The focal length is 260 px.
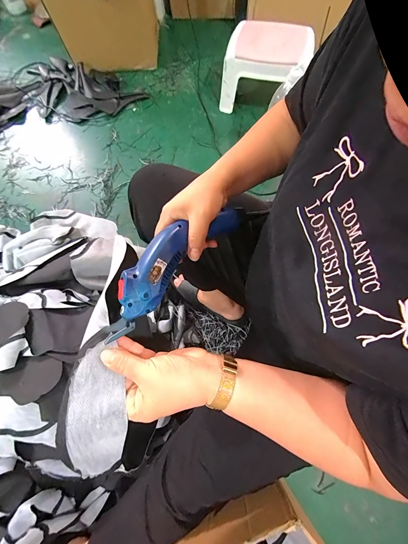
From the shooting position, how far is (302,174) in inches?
10.21

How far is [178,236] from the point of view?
0.32m

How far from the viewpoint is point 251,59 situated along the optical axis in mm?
891

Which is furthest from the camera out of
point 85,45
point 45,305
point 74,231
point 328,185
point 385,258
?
point 85,45

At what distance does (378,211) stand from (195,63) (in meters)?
1.30

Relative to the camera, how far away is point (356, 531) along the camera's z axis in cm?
60.4

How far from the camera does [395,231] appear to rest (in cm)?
19.1

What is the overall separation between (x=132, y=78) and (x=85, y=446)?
4.528ft

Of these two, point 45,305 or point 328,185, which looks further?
point 45,305

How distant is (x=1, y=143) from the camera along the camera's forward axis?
41.76 inches

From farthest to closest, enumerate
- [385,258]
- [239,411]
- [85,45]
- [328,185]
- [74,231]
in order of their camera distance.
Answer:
[85,45]
[74,231]
[239,411]
[328,185]
[385,258]

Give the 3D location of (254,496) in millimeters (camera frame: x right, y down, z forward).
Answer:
(91, 403, 461)

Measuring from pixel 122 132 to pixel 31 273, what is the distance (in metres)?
0.66

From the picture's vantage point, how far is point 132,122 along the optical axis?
1.06 meters

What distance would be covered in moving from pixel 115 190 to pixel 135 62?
1169 mm

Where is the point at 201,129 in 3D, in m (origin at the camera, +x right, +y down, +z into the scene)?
(-0.009, -0.574, 1.033)

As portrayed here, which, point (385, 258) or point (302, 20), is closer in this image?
point (385, 258)

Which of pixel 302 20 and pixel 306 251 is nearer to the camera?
pixel 306 251

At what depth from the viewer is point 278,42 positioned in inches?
34.31

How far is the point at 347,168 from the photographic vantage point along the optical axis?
0.734 feet

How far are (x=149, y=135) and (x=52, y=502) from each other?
45.75 inches

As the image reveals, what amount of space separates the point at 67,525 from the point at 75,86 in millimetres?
1486

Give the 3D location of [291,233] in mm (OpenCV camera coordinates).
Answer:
(91, -40, 268)
